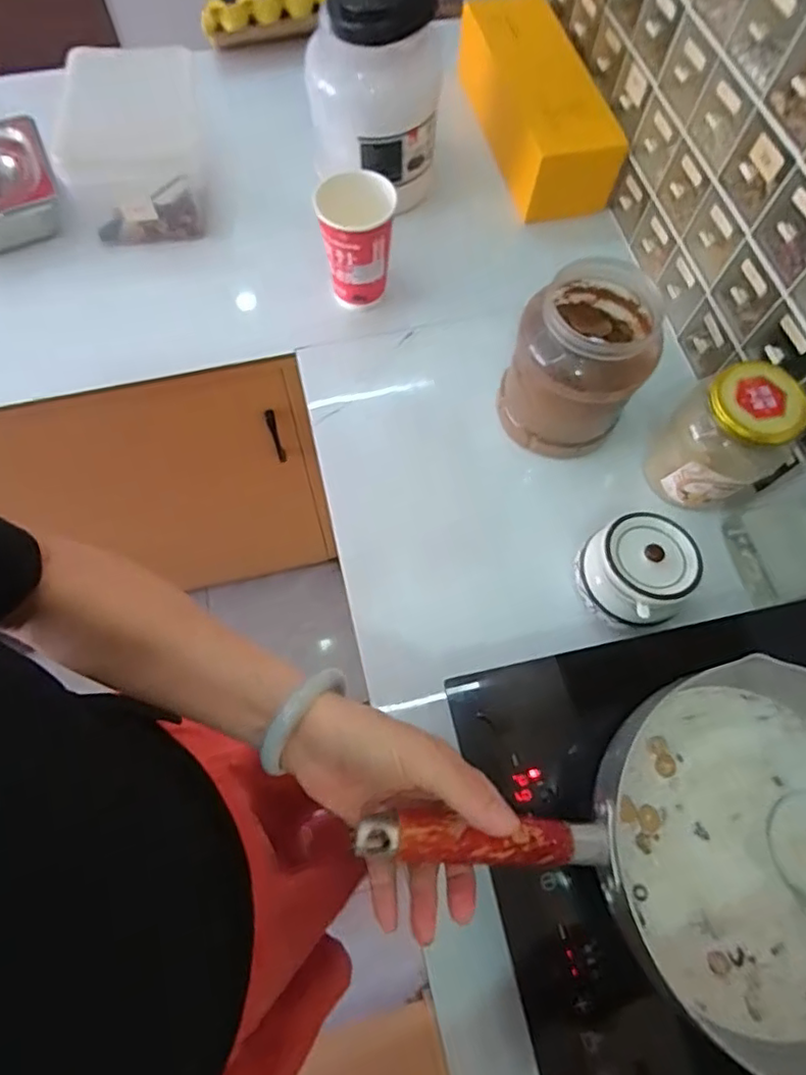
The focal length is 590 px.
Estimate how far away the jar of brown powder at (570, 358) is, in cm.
60.5
